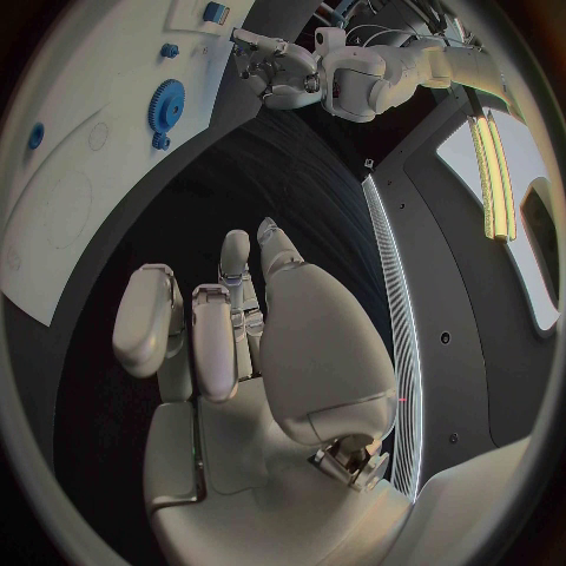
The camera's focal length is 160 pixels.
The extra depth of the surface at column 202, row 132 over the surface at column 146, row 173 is 91 millimeters.
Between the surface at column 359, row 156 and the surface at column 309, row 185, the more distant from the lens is the surface at column 359, row 156.
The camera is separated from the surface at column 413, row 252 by 1337 millimeters.
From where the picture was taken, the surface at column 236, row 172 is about 918 millimeters away.
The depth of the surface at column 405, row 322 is 1180 millimeters.
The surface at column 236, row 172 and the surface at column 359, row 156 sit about 2528 millimeters from each other.
